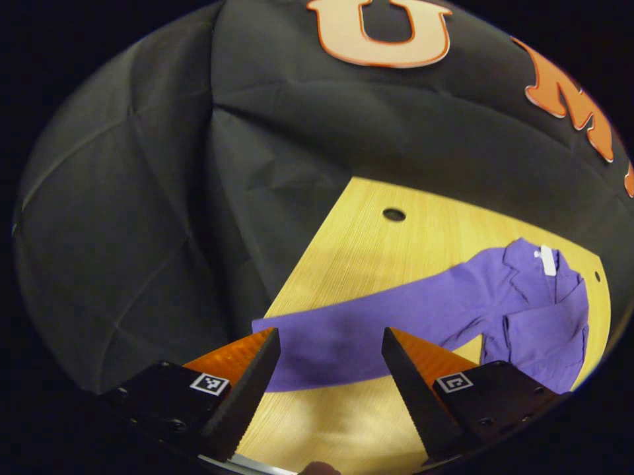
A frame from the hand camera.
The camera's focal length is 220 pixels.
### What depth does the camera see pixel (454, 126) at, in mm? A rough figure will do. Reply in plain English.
I'd estimate 348 mm.

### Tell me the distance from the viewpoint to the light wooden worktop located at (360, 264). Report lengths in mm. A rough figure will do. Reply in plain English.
About 371 mm.

